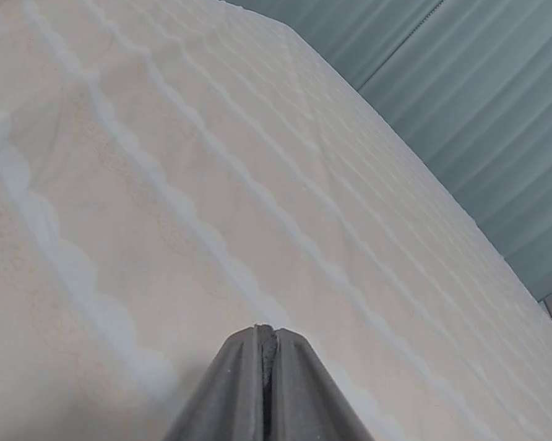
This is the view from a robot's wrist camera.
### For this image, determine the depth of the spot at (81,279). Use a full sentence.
The depth at the spot at (81,279) is 122mm.

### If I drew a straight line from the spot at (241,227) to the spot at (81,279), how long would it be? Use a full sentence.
The spot at (241,227) and the spot at (81,279) sit about 108mm from each other.

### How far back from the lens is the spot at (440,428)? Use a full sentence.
Looking through the camera, the spot at (440,428) is about 217mm away.

